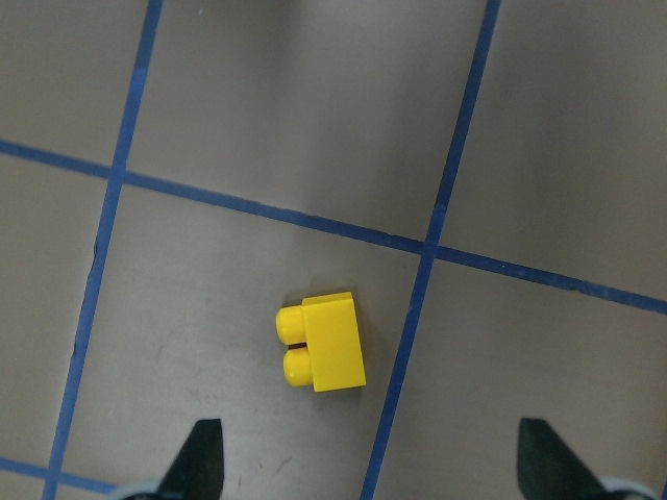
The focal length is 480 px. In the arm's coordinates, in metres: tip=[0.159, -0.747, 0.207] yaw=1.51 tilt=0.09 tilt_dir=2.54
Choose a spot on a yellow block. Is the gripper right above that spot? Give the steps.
Yellow block: pixel (327, 364)
Going straight down, the gripper lands at: (344, 326)
Offset right in the picture ≈ -0.011 m
Offset up in the picture ≈ -0.027 m
Picture right, in the arm's axes = (cos(yaw), sin(yaw)) = (cos(1.51), sin(1.51)) = (0.061, 0.998)
Picture up, in the arm's axes = (-sin(yaw), cos(yaw)) = (-0.998, 0.061)
Move = offset right × picture right + offset up × picture up = -0.011 × (0.061, 0.998) + (-0.027) × (-0.998, 0.061) = (0.026, -0.013) m
Target = tip + move = (0.159, -0.747) + (0.026, -0.013) = (0.185, -0.760) m
Distance to move = √(0.026² + (-0.013)²) = 0.029 m
Lined up (within 0.02 m)? 0.029 ≥ 0.02, so no
